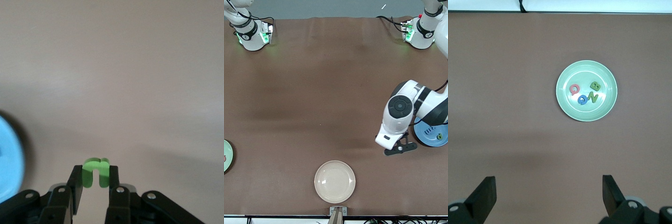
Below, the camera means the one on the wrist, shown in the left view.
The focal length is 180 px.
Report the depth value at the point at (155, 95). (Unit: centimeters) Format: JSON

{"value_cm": 29.1}

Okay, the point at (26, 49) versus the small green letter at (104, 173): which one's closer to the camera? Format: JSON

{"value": "small green letter at (104, 173)"}

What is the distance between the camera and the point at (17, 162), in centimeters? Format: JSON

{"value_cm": 30.7}

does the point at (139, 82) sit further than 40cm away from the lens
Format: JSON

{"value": false}

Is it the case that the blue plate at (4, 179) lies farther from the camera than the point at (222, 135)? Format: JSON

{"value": true}

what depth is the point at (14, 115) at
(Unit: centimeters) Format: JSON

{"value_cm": 32.4}

